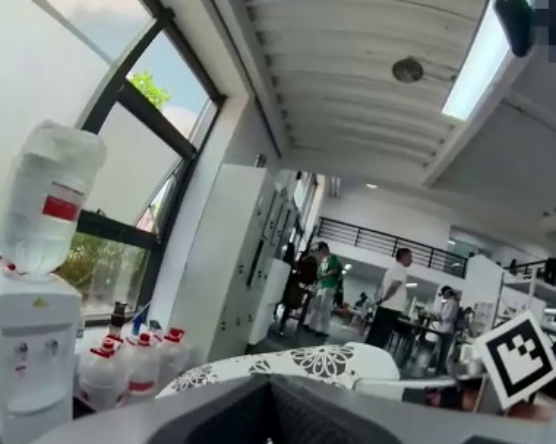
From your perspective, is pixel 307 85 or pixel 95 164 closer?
pixel 95 164

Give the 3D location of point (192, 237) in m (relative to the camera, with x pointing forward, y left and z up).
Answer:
(1.652, 0.666, -0.106)

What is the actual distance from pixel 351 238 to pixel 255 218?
10.899 ft

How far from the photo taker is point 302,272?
3.133 meters

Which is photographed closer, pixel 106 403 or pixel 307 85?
pixel 106 403

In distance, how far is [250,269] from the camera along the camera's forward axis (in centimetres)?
178.5

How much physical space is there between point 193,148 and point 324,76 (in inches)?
51.21

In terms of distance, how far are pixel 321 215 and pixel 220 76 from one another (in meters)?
3.546

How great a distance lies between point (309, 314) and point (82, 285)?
3.342 metres

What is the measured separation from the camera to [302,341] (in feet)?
9.725

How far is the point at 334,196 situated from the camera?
4892mm

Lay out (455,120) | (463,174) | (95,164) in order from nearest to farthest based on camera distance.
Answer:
(95,164), (455,120), (463,174)

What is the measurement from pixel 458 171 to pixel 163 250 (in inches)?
127.10

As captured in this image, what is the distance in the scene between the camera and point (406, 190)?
2.659m

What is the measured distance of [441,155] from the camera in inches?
79.65

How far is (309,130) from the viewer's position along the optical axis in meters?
2.666

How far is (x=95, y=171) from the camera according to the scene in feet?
2.054

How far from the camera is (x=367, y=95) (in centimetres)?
189.4

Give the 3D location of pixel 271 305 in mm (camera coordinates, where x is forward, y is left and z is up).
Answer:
(2374, 72, -953)

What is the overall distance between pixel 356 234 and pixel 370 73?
10.907 ft

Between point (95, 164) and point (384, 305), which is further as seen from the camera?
point (384, 305)

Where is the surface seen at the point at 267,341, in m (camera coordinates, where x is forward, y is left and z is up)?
(2.615, 0.139, -1.564)

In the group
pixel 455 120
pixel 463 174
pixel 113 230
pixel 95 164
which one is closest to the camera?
pixel 95 164
